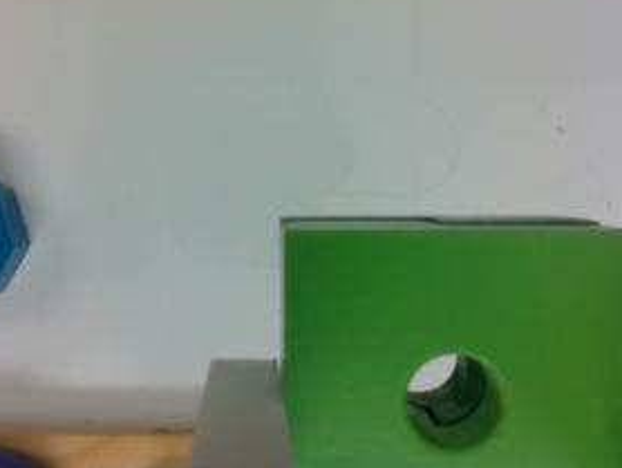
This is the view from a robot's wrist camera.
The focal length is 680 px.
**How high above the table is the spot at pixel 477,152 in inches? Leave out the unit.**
0.0

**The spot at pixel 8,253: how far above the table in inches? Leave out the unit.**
1.0

